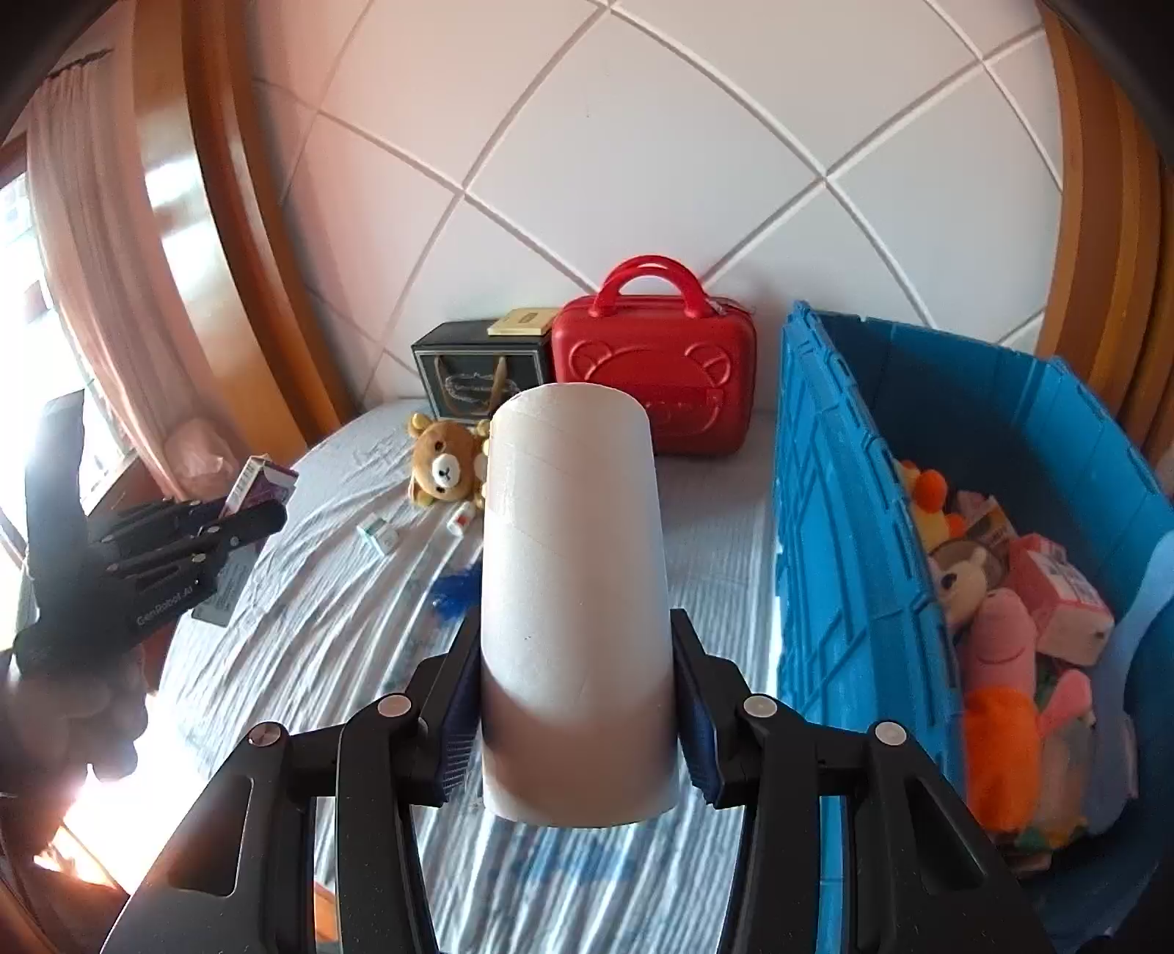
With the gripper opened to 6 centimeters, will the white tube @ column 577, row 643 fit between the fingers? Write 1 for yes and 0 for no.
1
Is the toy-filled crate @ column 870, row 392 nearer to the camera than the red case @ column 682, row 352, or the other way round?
toy-filled crate
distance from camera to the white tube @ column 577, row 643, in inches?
3.3
